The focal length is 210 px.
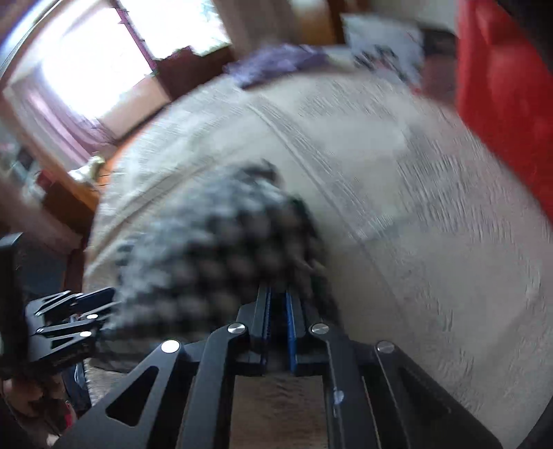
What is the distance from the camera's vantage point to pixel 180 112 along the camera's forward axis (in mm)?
482

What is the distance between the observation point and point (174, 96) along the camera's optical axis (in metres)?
1.305

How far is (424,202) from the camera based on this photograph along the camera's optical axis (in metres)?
0.171

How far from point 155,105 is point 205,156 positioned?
151.08 inches

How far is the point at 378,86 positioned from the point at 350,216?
0.298 metres

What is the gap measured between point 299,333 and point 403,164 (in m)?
0.215

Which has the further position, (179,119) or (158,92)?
(158,92)

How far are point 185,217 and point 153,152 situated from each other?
38.2 centimetres

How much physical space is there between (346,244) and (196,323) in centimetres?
13.4

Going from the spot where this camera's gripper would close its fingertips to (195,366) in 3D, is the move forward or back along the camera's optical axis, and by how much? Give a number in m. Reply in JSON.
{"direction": "back", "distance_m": 0.067}

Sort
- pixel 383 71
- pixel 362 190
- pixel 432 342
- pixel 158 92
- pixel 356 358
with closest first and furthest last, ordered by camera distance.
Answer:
pixel 356 358, pixel 432 342, pixel 362 190, pixel 383 71, pixel 158 92

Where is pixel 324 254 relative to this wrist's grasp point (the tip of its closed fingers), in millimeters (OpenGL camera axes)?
(40, 17, -50)

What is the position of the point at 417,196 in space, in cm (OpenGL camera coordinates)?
(14.1, 3.6, -17.7)

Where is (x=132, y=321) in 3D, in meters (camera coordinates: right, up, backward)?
(-0.092, -0.057, -0.105)

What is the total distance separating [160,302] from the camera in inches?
4.36

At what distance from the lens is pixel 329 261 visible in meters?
0.175

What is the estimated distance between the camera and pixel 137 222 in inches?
11.32

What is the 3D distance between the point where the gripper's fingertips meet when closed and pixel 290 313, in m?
0.039

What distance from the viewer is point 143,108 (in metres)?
2.751

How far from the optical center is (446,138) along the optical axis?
0.646 ft

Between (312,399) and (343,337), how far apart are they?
9.9cm

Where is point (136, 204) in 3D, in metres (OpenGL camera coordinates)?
(-0.244, 0.048, -0.312)

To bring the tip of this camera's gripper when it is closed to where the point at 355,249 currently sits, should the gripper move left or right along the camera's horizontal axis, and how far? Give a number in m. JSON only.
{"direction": "right", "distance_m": 0.067}

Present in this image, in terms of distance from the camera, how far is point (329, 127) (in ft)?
0.856

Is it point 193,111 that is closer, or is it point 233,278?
point 233,278

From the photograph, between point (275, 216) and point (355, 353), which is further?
point (275, 216)

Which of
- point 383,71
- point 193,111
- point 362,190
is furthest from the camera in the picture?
point 193,111
